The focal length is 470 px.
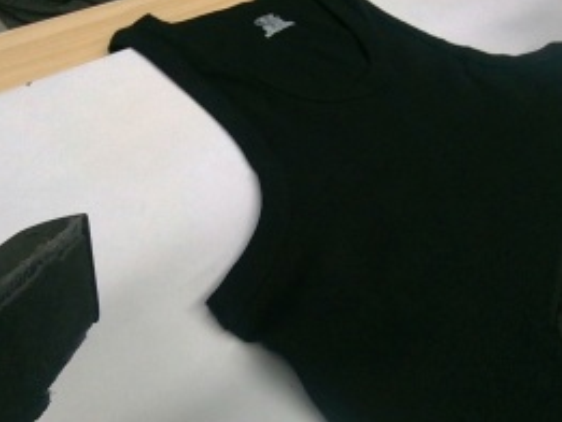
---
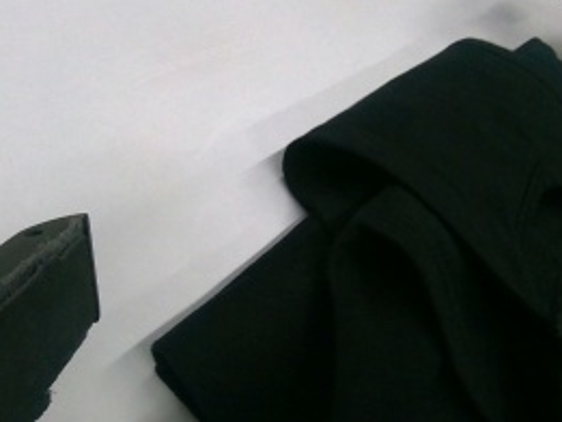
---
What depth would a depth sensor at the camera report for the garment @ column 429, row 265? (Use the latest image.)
158 millimeters.
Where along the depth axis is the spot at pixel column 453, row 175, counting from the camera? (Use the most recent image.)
191 millimeters.
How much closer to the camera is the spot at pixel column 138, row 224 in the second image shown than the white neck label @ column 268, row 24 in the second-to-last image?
201 millimeters.
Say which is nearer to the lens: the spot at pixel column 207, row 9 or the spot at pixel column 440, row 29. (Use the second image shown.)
The spot at pixel column 207, row 9.
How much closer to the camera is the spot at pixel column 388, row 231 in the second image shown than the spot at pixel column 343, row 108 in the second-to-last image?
165 millimeters.
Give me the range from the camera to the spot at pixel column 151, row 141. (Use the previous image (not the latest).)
284 millimeters.
